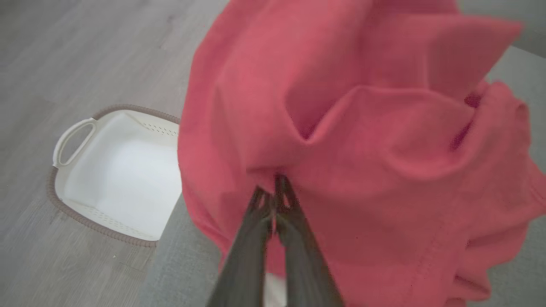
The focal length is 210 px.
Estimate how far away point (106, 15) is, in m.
0.78
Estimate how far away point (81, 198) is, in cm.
38.9
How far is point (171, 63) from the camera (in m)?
0.69
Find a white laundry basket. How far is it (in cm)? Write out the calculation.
Pixel: (114, 186)
Edges: (100, 232), (136, 106)
Size in the image = √((136 - 100)² + (232 - 106)²) = 131 px
Actual size ≈ 25.5 cm
Depth = focal length · actual size / size in the image = 210 · 25.5 / 131 = 40.9 cm
